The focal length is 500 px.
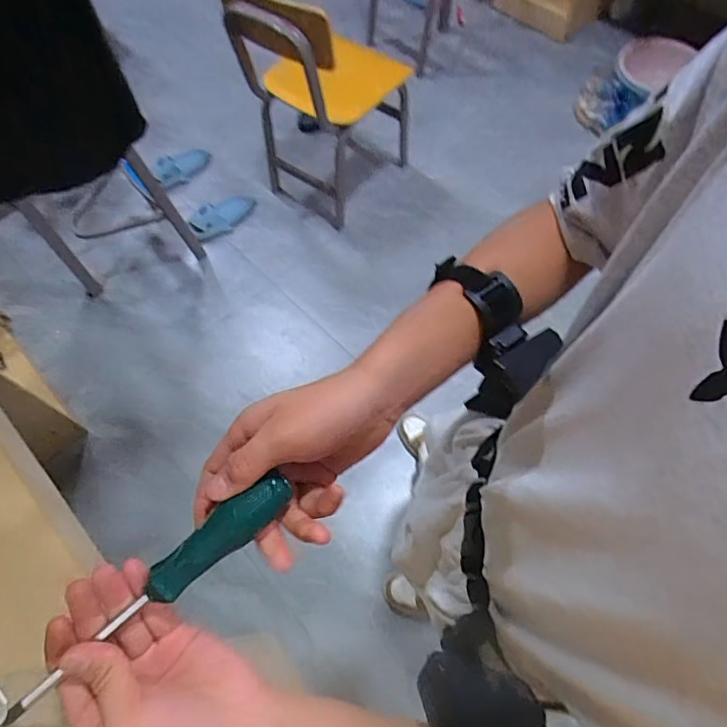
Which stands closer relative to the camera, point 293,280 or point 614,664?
point 614,664

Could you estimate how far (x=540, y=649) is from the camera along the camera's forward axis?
331 millimetres

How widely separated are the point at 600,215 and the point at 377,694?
3.841 ft

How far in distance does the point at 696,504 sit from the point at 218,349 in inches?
58.27

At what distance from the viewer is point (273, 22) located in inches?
45.96

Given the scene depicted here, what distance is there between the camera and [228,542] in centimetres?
30.2

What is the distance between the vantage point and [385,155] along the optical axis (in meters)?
1.753

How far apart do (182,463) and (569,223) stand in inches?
50.35

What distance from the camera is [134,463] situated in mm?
1379

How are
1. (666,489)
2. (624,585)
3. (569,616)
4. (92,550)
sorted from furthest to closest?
(92,550)
(569,616)
(624,585)
(666,489)

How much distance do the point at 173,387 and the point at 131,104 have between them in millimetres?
1007

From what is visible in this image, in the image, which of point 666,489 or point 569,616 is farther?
point 569,616

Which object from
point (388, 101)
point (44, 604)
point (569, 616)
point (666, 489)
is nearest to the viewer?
point (666, 489)

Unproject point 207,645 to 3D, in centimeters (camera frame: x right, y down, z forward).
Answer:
(-9.7, 17.3, 30.9)

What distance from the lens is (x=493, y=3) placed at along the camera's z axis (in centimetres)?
219.9

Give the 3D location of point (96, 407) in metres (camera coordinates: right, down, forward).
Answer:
(-0.793, 0.130, 1.463)

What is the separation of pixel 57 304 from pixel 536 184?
5.866ft

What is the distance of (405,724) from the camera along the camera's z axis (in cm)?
30.1

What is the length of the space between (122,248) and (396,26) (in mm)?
1429

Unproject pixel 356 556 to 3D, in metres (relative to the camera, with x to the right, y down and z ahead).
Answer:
(-0.020, 0.497, 1.308)

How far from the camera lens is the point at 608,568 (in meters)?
0.253

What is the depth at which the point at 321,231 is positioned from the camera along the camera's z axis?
172.9 cm

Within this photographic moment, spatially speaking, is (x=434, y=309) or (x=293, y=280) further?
(x=293, y=280)
